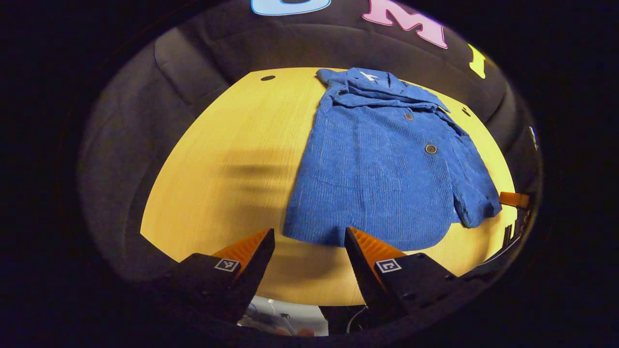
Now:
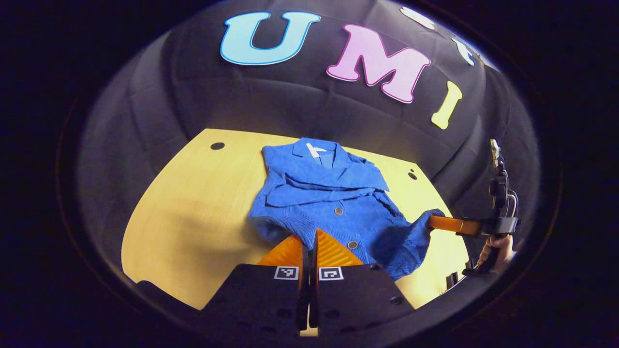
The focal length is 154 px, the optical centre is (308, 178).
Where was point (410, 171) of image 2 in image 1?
[463, 108]
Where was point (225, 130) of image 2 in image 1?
[271, 69]
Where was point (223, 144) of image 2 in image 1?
[273, 76]
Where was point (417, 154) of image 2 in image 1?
[466, 95]
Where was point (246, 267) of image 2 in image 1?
on the gripper
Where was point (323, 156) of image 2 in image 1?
[378, 81]
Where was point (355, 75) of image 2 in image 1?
[389, 21]
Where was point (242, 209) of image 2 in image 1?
[307, 118]
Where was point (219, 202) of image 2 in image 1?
[279, 115]
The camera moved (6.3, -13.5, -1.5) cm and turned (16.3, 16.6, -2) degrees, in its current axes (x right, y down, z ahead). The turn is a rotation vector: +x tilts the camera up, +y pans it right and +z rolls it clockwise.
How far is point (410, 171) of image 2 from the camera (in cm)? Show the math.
Match in image 1: (463, 108)
Lens distortion: too large to triangulate
Depth ≈ 64.1 cm
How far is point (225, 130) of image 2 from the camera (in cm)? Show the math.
Match in image 1: (271, 69)
Lens distortion: too large to triangulate
Depth ≈ 58.9 cm
